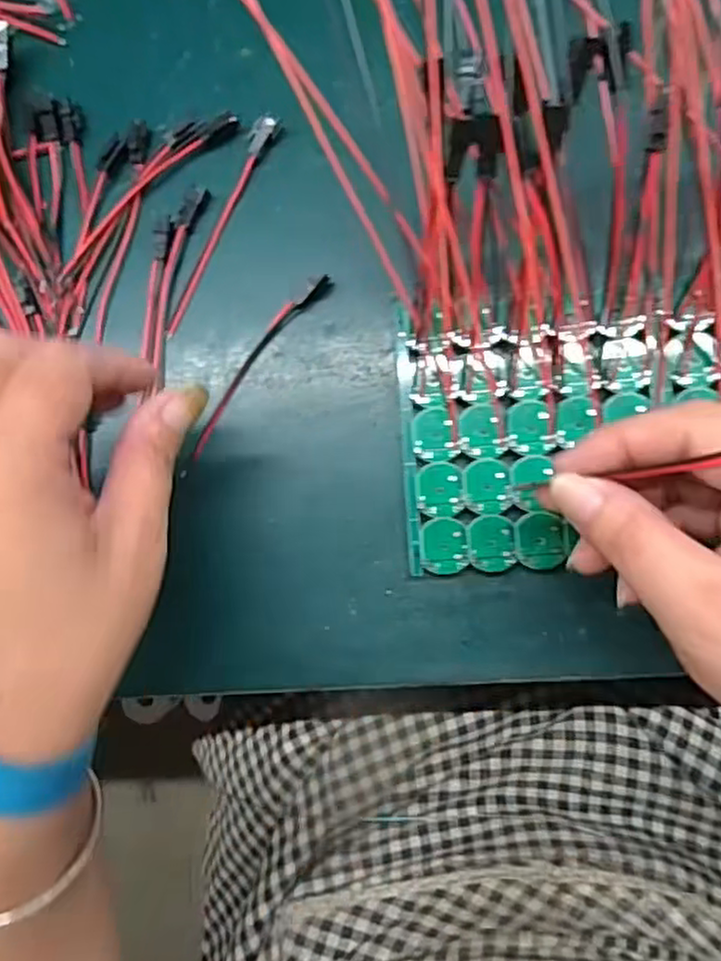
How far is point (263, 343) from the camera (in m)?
0.284
